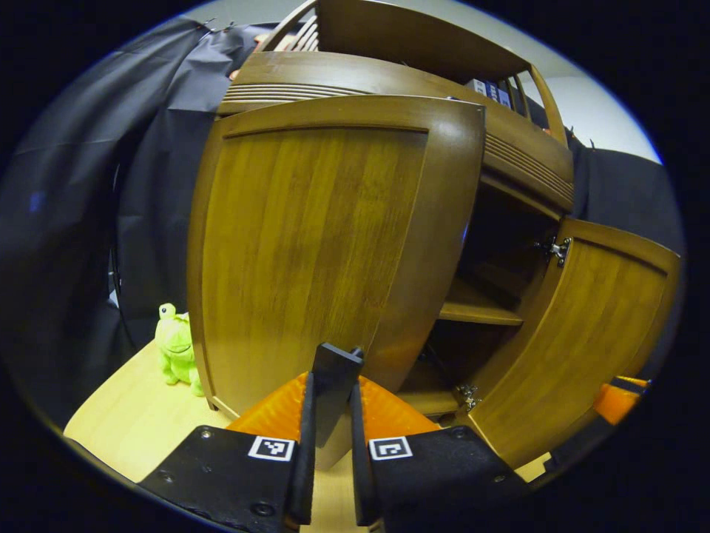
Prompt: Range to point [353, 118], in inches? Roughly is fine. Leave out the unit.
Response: 5

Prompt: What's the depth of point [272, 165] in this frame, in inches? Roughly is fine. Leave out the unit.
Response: 6

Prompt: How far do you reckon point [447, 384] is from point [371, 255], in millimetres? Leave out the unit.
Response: 547

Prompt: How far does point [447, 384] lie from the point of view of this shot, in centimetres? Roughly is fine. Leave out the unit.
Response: 50

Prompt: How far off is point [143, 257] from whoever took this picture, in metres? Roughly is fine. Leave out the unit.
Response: 0.44

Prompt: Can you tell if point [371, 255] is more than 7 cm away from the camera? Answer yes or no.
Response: yes

